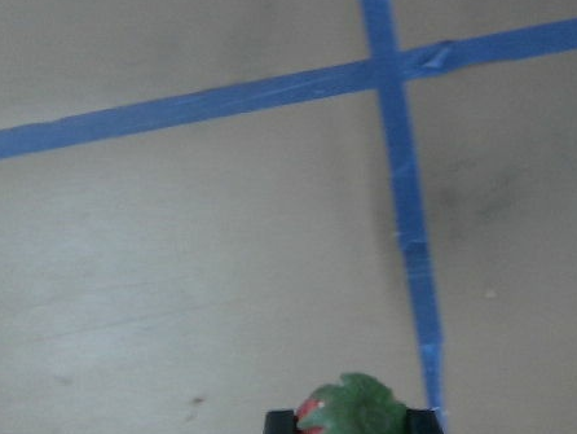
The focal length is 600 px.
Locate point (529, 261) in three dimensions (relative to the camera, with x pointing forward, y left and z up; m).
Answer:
(0.216, -0.088, -0.016)

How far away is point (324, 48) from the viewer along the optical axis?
20.6 centimetres

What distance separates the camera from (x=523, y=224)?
0.702 feet

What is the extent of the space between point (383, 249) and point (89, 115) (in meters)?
0.12

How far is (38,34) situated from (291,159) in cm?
9.7

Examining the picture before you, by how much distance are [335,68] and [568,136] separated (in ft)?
0.28

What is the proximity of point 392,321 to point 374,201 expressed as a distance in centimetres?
4.6

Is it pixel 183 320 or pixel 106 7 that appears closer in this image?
pixel 106 7

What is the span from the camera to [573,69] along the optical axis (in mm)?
203

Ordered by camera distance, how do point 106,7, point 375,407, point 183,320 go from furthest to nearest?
point 183,320
point 106,7
point 375,407

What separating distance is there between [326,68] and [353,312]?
0.292 feet

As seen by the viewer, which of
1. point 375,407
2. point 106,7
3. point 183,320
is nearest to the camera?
point 375,407

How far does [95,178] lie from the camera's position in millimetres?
218

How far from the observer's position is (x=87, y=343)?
0.755ft

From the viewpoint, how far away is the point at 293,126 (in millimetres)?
211

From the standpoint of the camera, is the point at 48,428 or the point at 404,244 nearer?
the point at 404,244

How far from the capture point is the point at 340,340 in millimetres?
225

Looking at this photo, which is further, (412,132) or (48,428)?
(48,428)

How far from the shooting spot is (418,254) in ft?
0.71

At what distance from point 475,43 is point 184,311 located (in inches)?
5.55

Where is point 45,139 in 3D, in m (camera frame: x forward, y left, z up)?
(0.216, 0.086, 0.027)

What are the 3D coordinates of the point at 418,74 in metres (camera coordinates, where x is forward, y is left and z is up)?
(0.206, -0.045, 0.049)

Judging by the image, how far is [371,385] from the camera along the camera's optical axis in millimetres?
147
